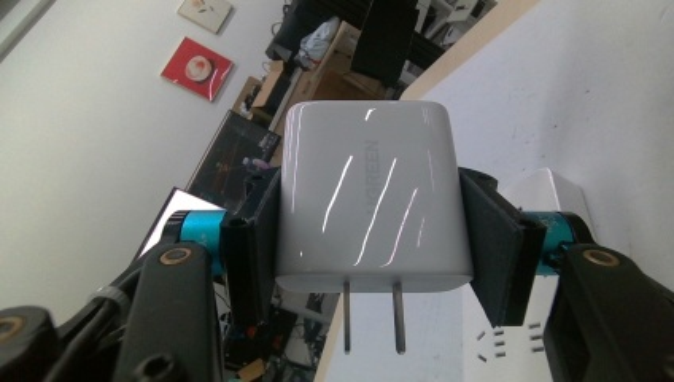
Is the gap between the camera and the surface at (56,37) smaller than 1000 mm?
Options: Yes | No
No

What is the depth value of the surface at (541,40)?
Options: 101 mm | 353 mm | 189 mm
353 mm

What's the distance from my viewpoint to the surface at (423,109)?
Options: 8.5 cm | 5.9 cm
8.5 cm

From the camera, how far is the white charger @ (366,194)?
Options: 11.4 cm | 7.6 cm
7.6 cm

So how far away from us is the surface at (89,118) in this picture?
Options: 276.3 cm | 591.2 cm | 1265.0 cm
276.3 cm

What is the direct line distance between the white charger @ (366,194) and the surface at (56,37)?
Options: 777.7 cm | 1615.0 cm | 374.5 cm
374.5 cm

